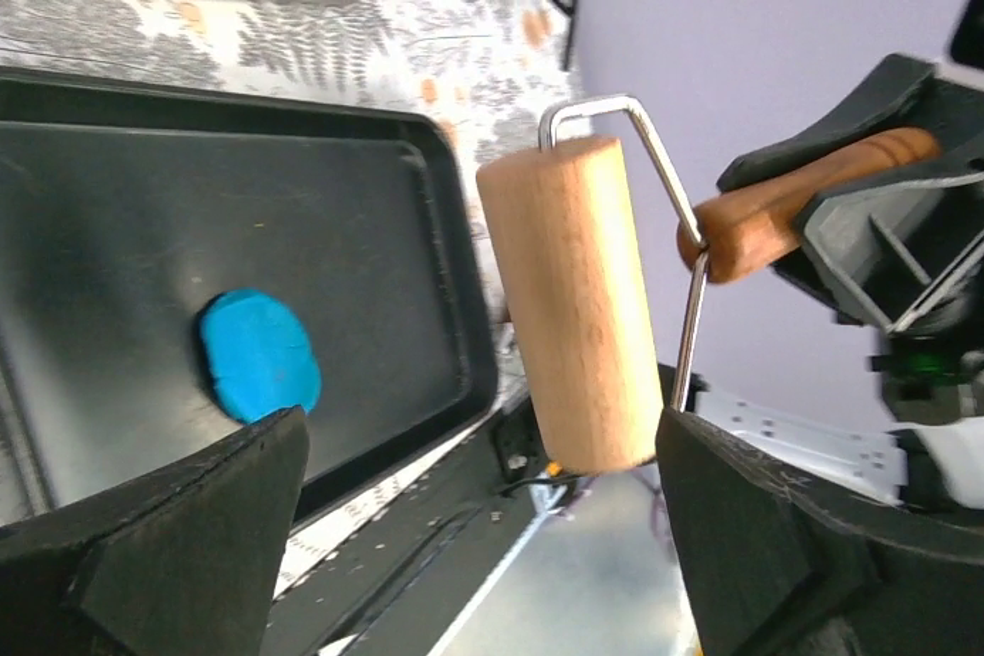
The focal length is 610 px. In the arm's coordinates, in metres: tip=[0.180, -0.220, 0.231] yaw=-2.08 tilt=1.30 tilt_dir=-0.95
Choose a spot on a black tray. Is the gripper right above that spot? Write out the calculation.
Black tray: pixel (131, 198)
Going straight down, the gripper lands at: (70, 439)
Error right in the picture ≈ 0.013 m
Error up in the picture ≈ 0.118 m
Picture right, in the arm's axes = (cos(yaw), sin(yaw)) = (cos(-2.08), sin(-2.08)) = (-0.487, -0.873)
Picture up, in the arm's axes = (-sin(yaw), cos(yaw)) = (0.873, -0.487)
Move = error right · picture right + error up · picture up = 0.013 · (-0.487, -0.873) + 0.118 · (0.873, -0.487) = (0.097, -0.069) m
Goal = tip + move = (0.180, -0.220) + (0.097, -0.069) = (0.277, -0.289) m
Distance to move = √(0.097² + (-0.069)²) = 0.119 m
Lined up (within 0.02 m)? 0.119 ≥ 0.02, so no
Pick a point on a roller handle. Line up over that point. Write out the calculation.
Roller handle: pixel (746, 219)
Going straight down, the gripper lands at: (70, 439)
Error right in the picture ≈ 0.077 m
Error up in the picture ≈ 0.068 m
Picture right, in the arm's axes = (cos(yaw), sin(yaw)) = (cos(-2.08), sin(-2.08)) = (-0.487, -0.873)
Picture up, in the arm's axes = (-sin(yaw), cos(yaw)) = (0.873, -0.487)
Move = error right · picture right + error up · picture up = 0.077 · (-0.487, -0.873) + 0.068 · (0.873, -0.487) = (0.022, -0.100) m
Goal = tip + move = (0.180, -0.220) + (0.022, -0.100) = (0.202, -0.320) m
Distance to move = √(0.022² + (-0.100)²) = 0.102 m
Lined up before moving (within 0.02 m)? 0.102 ≥ 0.02, so no
